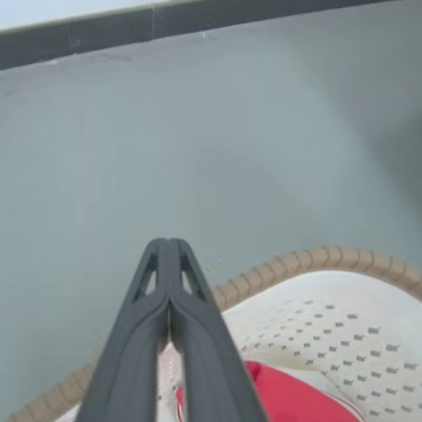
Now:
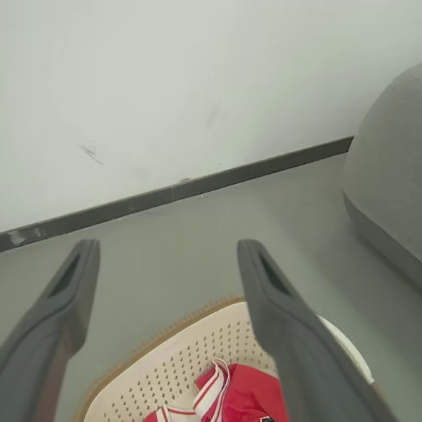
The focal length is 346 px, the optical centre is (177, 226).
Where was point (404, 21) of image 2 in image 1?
out of view
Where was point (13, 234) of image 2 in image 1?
out of view
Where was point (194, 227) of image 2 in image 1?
[188, 87]
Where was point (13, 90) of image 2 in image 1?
out of view
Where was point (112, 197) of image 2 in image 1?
[38, 14]
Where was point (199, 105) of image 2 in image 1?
out of view
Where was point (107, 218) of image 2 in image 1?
[33, 57]
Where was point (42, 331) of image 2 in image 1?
on the gripper
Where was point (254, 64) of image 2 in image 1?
out of view
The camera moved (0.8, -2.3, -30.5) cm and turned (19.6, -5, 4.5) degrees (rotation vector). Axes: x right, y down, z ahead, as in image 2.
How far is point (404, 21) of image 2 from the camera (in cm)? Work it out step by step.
Match in image 1: out of view, so can't triangulate
Depth by eye ~ 71.8 cm
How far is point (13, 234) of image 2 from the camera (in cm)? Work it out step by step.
Match in image 1: out of view, so can't triangulate
Depth by eye ~ 73.5 cm
